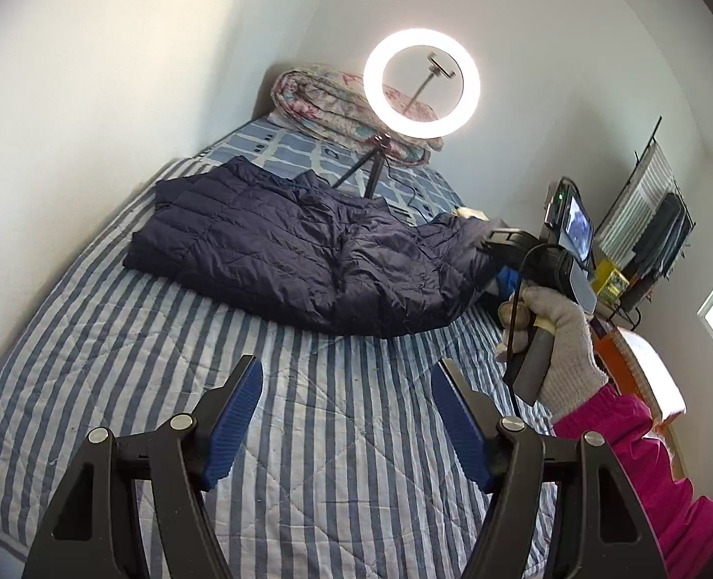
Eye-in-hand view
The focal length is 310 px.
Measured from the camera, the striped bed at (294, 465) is 9.4 inches away.
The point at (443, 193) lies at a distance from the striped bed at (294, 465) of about 50.4 inches.
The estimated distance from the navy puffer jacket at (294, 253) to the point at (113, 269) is 10.0 inches.
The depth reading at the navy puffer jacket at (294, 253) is 16.8 inches.
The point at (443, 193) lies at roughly 50.6 inches from the camera.
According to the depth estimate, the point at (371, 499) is 9.4 inches from the camera.
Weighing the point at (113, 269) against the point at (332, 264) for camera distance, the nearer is the point at (113, 269).
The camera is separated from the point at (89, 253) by 11.0 inches.
